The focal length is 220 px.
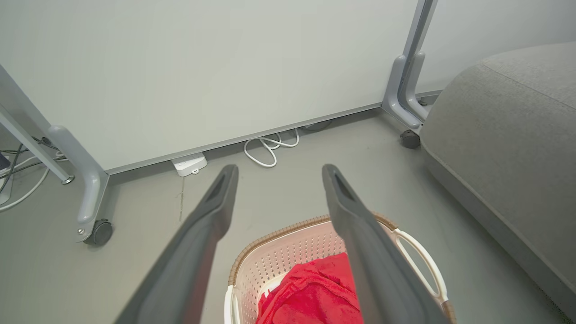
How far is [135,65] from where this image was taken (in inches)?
18.16

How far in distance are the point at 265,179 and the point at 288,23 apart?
1.360ft

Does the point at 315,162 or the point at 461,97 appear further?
the point at 315,162

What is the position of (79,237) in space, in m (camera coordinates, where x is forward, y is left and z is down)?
(0.482, 0.478, 0.191)

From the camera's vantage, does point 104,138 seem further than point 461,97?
Yes

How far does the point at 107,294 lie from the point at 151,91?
45.9cm

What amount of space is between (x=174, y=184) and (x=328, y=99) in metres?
0.542

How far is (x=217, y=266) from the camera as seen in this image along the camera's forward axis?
482mm

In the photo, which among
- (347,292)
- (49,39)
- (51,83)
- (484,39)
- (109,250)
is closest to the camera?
(347,292)

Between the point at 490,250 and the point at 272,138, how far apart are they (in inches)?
25.93

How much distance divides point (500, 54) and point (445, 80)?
41.9cm

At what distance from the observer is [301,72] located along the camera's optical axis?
60.2 centimetres

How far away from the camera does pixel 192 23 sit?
447mm

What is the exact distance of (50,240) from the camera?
54.0 cm

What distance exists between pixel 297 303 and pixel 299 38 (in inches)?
22.06

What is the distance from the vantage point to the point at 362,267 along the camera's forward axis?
0.064 metres

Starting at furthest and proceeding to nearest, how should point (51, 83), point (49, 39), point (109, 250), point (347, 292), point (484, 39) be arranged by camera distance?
1. point (484, 39)
2. point (109, 250)
3. point (51, 83)
4. point (49, 39)
5. point (347, 292)

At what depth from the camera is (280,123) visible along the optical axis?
0.698m

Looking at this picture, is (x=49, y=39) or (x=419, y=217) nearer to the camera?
(x=49, y=39)

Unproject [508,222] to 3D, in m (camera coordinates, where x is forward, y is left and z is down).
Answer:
(0.390, -0.413, 0.126)

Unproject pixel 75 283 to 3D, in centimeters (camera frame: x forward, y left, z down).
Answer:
(46.6, 47.9, 29.1)

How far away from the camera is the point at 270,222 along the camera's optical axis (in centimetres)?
56.0

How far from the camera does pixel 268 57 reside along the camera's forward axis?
0.547 meters
